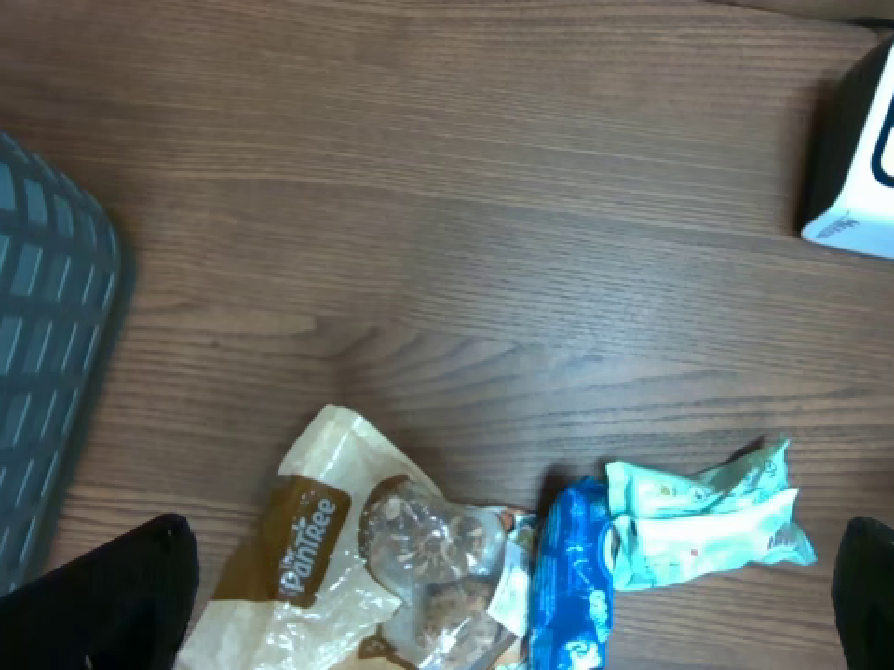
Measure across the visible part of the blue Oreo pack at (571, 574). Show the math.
Real size ≈ 4.3 cm
Endpoints: (535, 574), (609, 574)
Size in pixels = 609 - 535 = 74 px
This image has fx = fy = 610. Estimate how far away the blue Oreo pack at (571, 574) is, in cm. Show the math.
Distance from the camera = focal length * real size / size in pixels = 610 * 4.3 / 74 = 35.4 cm
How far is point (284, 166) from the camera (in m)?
0.398
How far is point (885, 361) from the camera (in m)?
0.412
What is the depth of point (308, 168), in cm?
39.9
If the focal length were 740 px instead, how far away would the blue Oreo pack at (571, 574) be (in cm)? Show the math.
Distance from the camera = focal length * real size / size in pixels = 740 * 4.3 / 74 = 43.0 cm
